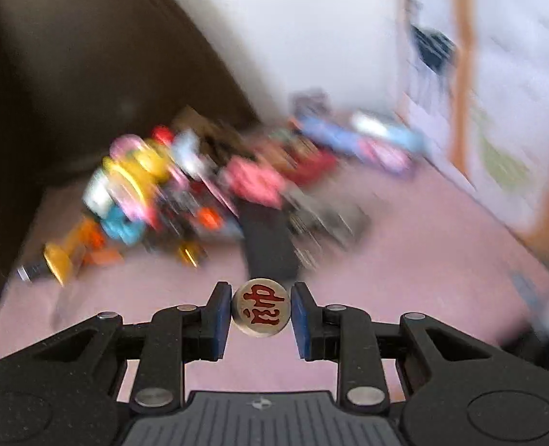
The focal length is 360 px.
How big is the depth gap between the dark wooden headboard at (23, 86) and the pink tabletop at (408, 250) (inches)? The dark wooden headboard at (23, 86) sits 2.9 inches further back.
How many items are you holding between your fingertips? I am holding one item.
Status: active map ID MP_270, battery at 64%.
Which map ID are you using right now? The active map ID is MP_270.
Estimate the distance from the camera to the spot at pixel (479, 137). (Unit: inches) About 11.0 inches from the camera.
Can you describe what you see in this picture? My black gripper is holding a small round piece with a red character on it, with a blurry heap of colourful objects on a pinkish surface behind it.
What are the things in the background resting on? They are resting on a broad, pinkish surface.
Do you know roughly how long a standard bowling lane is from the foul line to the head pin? It is about 18.3 metres, or 60 feet, long.
